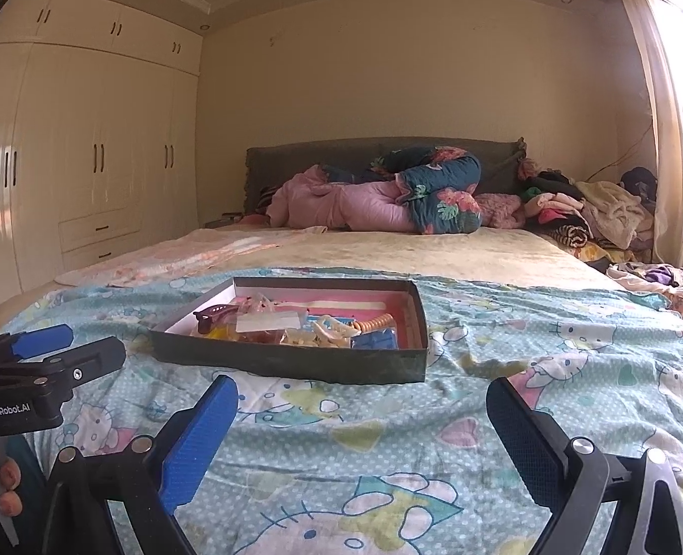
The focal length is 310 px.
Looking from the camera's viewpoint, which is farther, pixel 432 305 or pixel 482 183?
pixel 482 183

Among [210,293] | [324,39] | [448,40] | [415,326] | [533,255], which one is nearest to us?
[415,326]

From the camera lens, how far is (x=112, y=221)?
1900 millimetres

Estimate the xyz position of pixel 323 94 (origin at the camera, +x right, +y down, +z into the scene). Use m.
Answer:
(-0.173, -1.552, 2.280)

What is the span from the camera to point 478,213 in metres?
1.248

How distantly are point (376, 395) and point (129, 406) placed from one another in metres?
0.239

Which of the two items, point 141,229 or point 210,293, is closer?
point 210,293

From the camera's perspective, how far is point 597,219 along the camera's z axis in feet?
4.126

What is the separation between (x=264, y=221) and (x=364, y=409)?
1901 mm

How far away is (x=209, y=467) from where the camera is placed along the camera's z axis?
0.565ft

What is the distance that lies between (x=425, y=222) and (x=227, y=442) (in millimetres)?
1232

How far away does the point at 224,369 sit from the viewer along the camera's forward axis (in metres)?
0.280

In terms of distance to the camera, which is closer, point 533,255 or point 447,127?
point 533,255

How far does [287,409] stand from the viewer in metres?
0.237

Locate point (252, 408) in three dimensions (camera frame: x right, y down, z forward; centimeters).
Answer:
(-7.7, 11.0, 23.9)

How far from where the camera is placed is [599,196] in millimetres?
1325

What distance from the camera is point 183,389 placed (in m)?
0.254

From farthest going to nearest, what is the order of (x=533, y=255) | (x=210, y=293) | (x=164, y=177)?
(x=164, y=177) > (x=533, y=255) > (x=210, y=293)

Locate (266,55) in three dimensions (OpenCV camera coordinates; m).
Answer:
(-0.739, -2.106, 2.307)

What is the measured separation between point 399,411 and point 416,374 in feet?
0.163

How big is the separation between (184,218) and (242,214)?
65.4 cm

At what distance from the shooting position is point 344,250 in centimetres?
92.0

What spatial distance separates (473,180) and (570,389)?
140.5 cm
